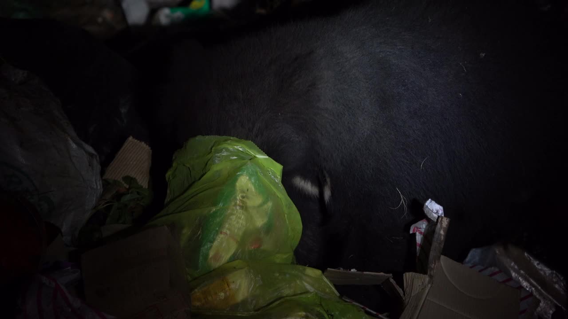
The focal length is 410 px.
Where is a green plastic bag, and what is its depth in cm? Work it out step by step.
Position in the image: (227, 205)
Edges: (174, 154), (290, 262)
Size in the image = sqrt((290 - 174)**2 + (262 - 154)**2) = 158 px
True size ~ 29.4 cm
Depth = focal length * true size / size in the image = 410 * 29.4 / 158 = 76.3 cm
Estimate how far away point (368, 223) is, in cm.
91.3
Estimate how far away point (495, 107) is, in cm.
83.7
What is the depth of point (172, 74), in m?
1.043
